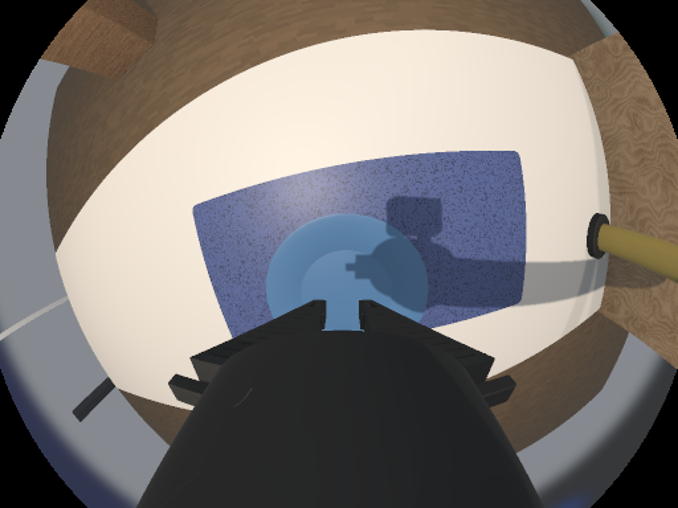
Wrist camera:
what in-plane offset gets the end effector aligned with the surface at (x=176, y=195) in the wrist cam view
Left: 24.2 cm, up: 7.7 cm
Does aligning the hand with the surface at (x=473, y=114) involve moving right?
Yes
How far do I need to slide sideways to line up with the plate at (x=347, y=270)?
Right: 0.6 cm
